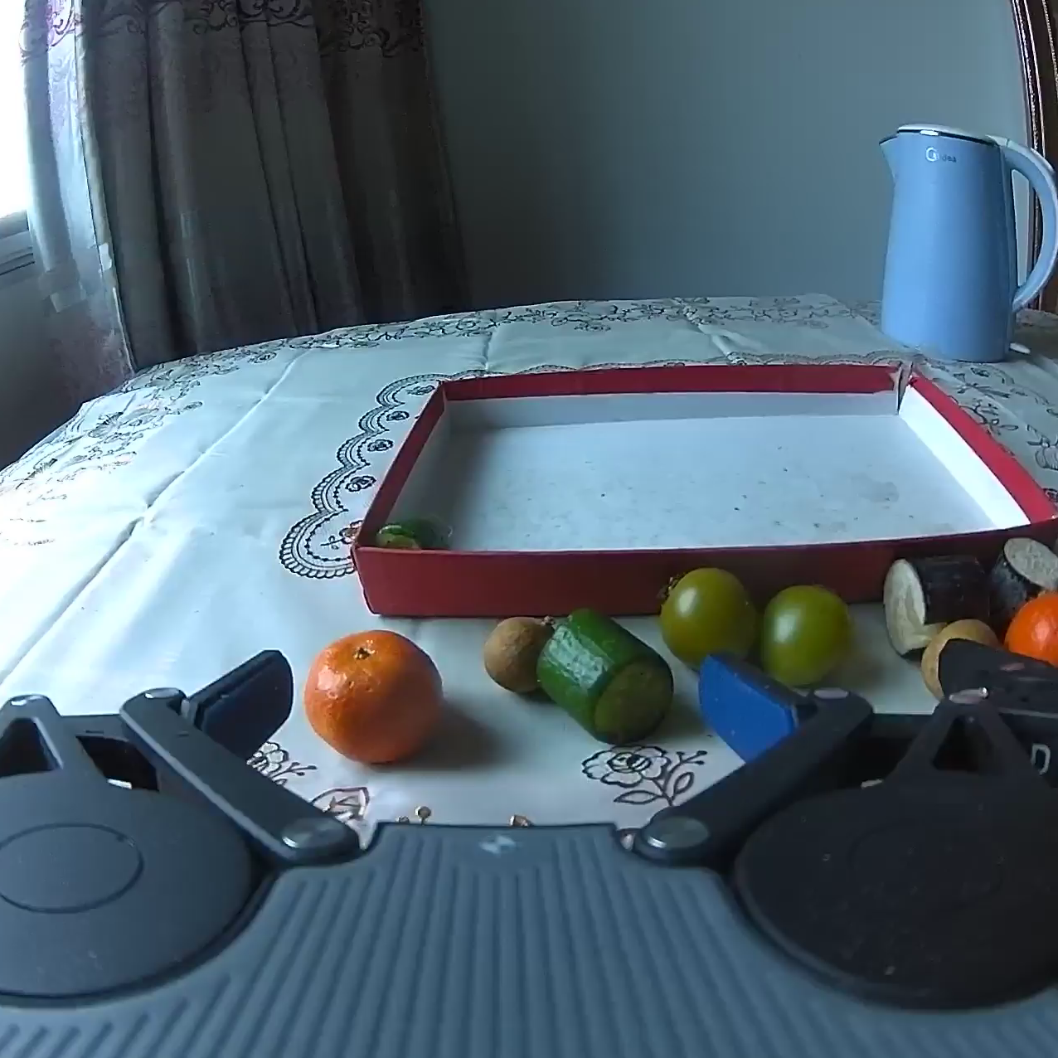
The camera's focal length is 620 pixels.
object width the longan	1.9 cm
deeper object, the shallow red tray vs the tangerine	The shallow red tray
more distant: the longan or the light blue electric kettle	The light blue electric kettle
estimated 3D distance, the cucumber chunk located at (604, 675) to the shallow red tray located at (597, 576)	5.3 cm
